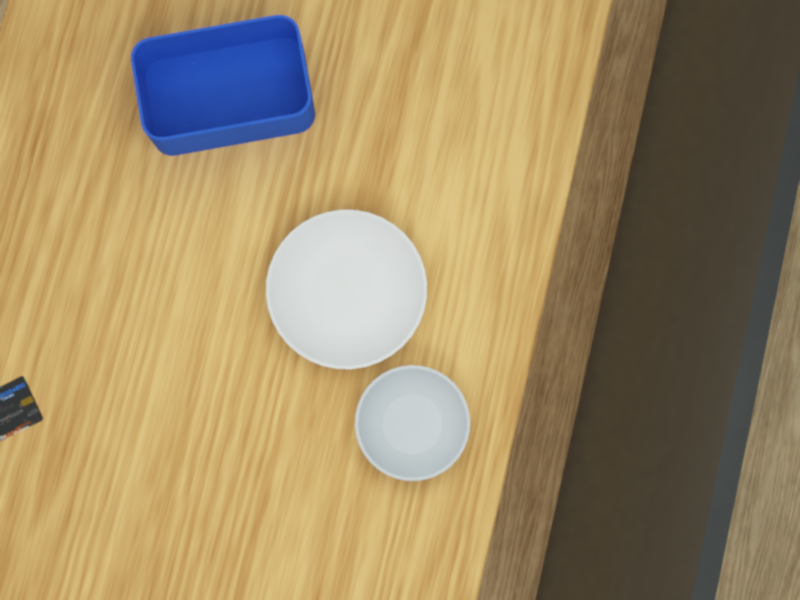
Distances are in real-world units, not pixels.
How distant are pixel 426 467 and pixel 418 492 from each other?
0.109ft

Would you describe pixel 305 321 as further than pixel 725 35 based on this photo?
No

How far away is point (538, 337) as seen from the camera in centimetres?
232.4

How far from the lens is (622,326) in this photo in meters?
1.973

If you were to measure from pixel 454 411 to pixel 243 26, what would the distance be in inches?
18.51

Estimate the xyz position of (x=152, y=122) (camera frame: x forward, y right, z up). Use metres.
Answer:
(1.452, -0.273, 0.196)

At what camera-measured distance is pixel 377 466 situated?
137.1 cm

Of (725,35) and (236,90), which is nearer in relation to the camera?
(236,90)

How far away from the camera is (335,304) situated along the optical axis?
4.674 feet

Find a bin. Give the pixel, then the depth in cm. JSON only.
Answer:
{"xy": [223, 85], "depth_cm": 146.0}

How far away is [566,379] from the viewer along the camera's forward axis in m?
2.314

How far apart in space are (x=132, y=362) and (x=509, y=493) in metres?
1.026

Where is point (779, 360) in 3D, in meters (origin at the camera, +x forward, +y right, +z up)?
(2.317, 0.669, -0.107)

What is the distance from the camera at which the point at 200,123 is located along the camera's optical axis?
4.771 feet

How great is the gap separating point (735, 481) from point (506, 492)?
3.807 feet

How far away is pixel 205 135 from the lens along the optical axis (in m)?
1.397

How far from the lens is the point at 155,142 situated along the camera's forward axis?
1402 millimetres

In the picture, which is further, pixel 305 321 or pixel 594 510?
pixel 594 510
